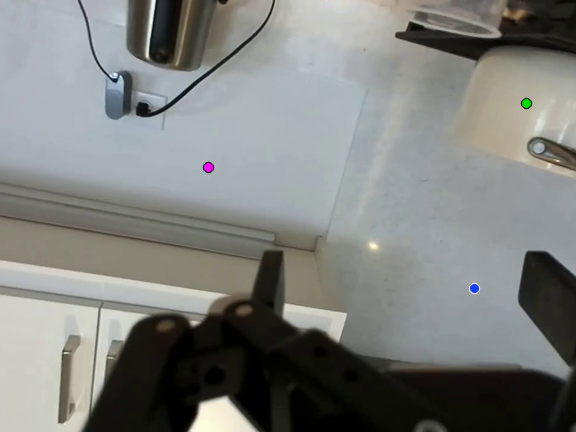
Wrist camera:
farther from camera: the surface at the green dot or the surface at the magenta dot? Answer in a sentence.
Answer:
I'd go with the surface at the magenta dot.
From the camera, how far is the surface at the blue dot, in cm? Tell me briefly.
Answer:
108.1 centimetres, roughly.
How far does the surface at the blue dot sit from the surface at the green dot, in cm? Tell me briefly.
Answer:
Estimated: 76.3 centimetres.
